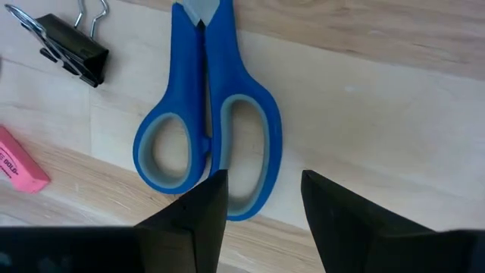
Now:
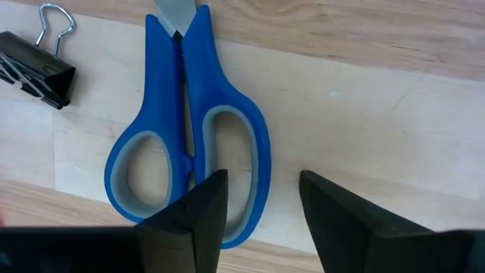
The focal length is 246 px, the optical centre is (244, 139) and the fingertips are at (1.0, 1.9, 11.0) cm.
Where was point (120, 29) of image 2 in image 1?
[148, 14]
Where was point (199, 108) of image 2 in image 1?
[218, 95]
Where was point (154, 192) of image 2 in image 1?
[177, 165]
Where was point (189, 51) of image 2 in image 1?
[211, 41]
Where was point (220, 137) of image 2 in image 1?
[237, 122]
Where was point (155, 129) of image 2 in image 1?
[178, 111]
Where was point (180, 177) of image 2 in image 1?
[199, 156]
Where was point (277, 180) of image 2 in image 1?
[286, 164]
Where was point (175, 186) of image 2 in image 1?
[193, 164]
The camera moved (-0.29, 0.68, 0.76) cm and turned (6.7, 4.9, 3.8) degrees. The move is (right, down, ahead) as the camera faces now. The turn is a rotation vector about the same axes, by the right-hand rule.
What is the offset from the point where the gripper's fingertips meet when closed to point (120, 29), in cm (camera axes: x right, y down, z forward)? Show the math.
Match in image 1: (148, 14)
Lens distortion: small
Without the rotation = (148, 14) rotated by (-6.7, -4.9, -3.8) degrees = (121, 51)
Disparity in y = 51 - 29 = 22 px
Pixels from centre = 51 - 139 = -88 px
Depth = (focal length · move down - pixels from centre · move ahead) / disparity = (246 · 0.68 - (-88) · 0.76) / 22 = (167.28 - (-66.88)) / 22 = 234.16 / 22 = 10.6 cm
Right of the camera = (x - centre x) · depth / focal length = (120 - 244) · 10.6 / 246 = -5.3 cm
Down from the camera = (y - centre y) · depth / focal length = (29 - 139) · 10.6 / 246 = -4.7 cm
Offset = (right, down, depth) - fingertips = (-5.3, -4.7, 10.6) - (1.0, 1.9, 11.0) = (-6.3, -6.6, -0.4) cm
If I closed now, would that point be between the fingertips? no
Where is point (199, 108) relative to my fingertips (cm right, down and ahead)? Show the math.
Match in image 1: (218, 95)
Lens distortion: small, but the parallax is too slight for a reliable depth
Estimated depth ≈ 9.7 cm
Right of the camera = (x - centre x) · depth / focal length = (199 - 244) · 9.7 / 246 = -1.8 cm
Down from the camera = (y - centre y) · depth / focal length = (108 - 139) · 9.7 / 246 = -1.2 cm
Offset = (right, down, depth) - fingertips = (-1.8, -1.2, 9.7) - (1.0, 1.9, 11.0) = (-2.8, -3.1, -1.3) cm
If I closed now, would that point be between the fingertips? no
